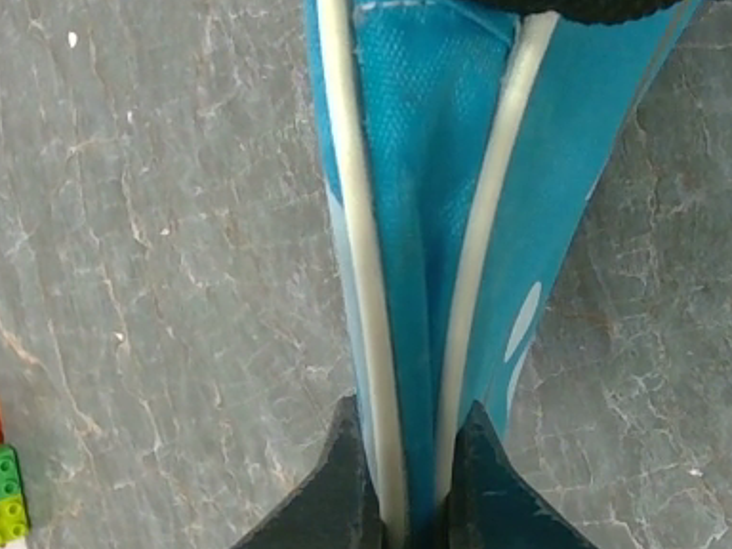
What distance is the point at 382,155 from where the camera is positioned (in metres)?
0.082

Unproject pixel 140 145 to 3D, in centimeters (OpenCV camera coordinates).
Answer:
(-11.1, -6.3, 42.2)

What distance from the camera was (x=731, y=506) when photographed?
0.268 meters

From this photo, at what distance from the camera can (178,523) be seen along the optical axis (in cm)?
47.2

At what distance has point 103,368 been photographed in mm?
484

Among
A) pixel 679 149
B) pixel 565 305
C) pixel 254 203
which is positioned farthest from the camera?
pixel 254 203

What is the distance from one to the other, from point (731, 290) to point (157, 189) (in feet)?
0.916

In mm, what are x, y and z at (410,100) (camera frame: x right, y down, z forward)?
(5, -17, 81)

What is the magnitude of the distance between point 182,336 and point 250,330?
53 mm

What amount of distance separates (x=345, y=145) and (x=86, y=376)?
0.454 meters

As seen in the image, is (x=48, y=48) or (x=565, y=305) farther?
(x=48, y=48)

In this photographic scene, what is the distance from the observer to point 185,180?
0.407 meters

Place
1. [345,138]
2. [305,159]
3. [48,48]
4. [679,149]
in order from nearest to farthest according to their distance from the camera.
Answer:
[345,138] → [679,149] → [305,159] → [48,48]

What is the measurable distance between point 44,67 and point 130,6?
0.081m

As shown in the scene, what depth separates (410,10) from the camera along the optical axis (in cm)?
7.9

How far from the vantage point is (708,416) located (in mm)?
267

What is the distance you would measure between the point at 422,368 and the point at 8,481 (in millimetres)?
554

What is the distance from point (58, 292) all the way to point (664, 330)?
359mm

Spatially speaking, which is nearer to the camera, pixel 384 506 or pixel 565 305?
pixel 384 506

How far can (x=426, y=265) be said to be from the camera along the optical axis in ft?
0.284

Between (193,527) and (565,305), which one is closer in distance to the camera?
(565,305)

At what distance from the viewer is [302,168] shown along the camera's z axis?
0.358 m

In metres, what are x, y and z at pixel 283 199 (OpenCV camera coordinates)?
(-0.036, -0.033, 0.370)
